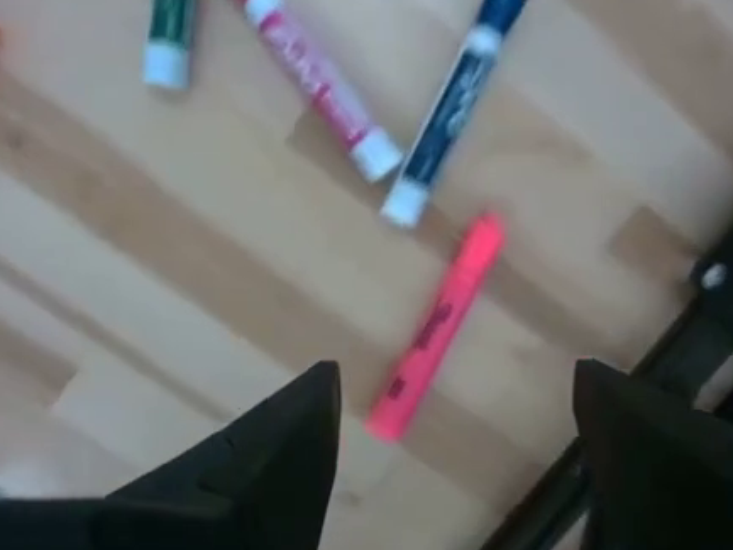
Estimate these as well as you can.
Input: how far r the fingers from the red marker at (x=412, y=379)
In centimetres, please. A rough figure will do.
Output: Right now, the red marker at (x=412, y=379) is 16 centimetres from the gripper tips.
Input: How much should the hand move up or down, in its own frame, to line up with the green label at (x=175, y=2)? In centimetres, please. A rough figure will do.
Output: The gripper's vertical error to the green label at (x=175, y=2), expressed in its own frame, is 9 centimetres up.
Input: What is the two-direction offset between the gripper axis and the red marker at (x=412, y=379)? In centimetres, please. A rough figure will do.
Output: Aligning the claw with the red marker at (x=412, y=379) in gripper coordinates takes 1 centimetre to the left and 8 centimetres down.
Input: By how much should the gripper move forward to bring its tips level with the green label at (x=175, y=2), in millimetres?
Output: The approach depth from the fingertips to the green label at (x=175, y=2) is about 156 millimetres.
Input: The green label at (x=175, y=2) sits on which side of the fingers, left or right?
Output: To grasp the green label at (x=175, y=2), the jaws have to slide left.
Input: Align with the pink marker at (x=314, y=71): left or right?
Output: In this image, the pink marker at (x=314, y=71) sits on the gripper's left.
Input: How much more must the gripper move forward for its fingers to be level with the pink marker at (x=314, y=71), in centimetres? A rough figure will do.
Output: The approach-axis offset between the TCP and the pink marker at (x=314, y=71) is 16 centimetres.
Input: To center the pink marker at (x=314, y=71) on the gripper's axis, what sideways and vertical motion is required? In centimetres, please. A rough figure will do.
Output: Aligning the claw with the pink marker at (x=314, y=71) in the gripper's frame takes 5 centimetres to the left and 6 centimetres up.
